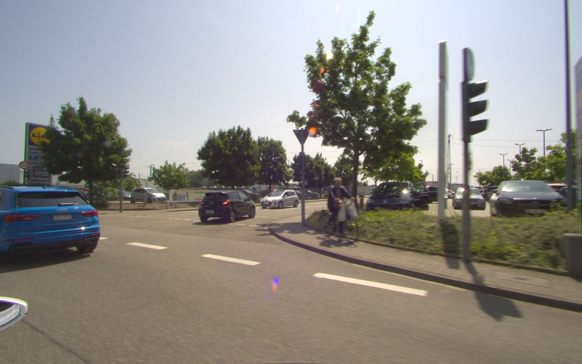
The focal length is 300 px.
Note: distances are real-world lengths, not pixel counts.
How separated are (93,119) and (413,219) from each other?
2636 cm

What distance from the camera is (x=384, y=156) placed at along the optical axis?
14.9 meters

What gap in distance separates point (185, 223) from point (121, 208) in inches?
441

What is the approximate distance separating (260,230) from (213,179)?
22.4m

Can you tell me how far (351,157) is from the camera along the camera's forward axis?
16.3 m

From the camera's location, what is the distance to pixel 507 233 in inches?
265

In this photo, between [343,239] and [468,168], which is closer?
[468,168]

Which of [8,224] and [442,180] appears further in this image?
[442,180]

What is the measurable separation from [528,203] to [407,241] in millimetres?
3393

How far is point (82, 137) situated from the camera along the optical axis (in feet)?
78.6

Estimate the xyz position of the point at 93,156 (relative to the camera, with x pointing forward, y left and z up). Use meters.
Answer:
(22.83, 15.19, 2.27)

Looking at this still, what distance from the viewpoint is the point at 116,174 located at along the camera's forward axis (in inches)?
983

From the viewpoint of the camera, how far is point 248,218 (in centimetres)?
1574

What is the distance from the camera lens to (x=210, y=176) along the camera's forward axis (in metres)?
32.2

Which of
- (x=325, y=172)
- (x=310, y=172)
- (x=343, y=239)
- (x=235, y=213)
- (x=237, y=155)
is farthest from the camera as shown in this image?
(x=325, y=172)

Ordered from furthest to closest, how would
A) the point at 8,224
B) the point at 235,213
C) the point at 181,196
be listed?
1. the point at 181,196
2. the point at 235,213
3. the point at 8,224

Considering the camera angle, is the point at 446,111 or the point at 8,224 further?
the point at 446,111

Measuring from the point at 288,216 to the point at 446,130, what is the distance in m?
10.6

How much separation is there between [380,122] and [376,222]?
6.50 m

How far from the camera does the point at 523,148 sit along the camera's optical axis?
38735 mm

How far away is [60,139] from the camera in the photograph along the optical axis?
895 inches

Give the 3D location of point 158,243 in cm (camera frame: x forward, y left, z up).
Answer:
(827, 369, -150)

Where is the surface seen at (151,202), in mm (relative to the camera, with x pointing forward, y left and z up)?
(26306, 12347, -1274)
